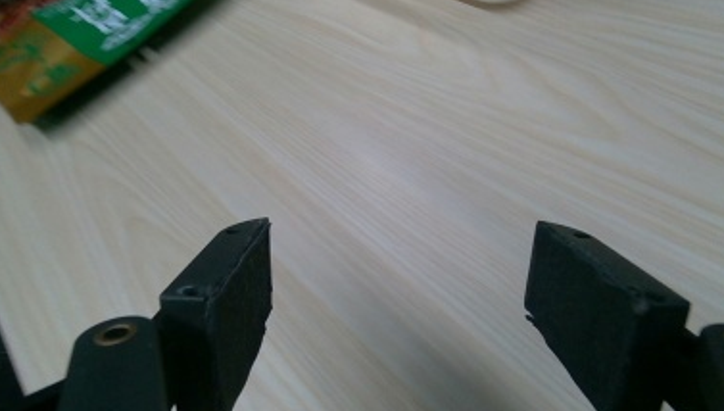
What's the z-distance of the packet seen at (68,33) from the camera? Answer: The packet seen at (68,33) sits about 28.6 centimetres away.
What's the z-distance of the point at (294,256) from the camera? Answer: The point at (294,256) sits about 16.9 centimetres away.
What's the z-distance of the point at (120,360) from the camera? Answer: The point at (120,360) sits about 5.8 centimetres away.
